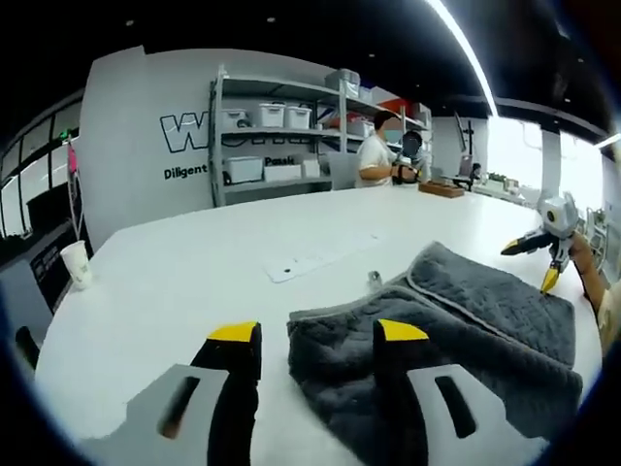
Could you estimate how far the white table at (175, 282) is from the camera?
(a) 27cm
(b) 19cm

a

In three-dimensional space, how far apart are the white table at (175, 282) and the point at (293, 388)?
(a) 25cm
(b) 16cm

a

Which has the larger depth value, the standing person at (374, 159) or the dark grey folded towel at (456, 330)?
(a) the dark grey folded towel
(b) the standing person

b

